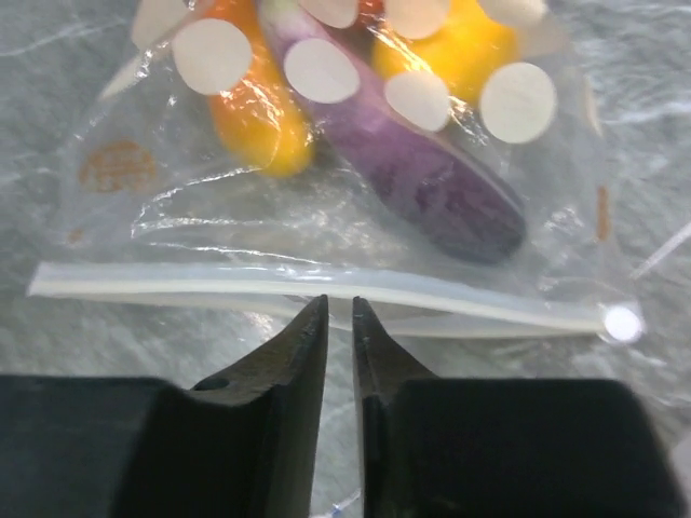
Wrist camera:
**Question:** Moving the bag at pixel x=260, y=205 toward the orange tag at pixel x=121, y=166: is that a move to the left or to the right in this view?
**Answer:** Left

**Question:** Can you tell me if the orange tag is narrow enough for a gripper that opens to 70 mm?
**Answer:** Yes

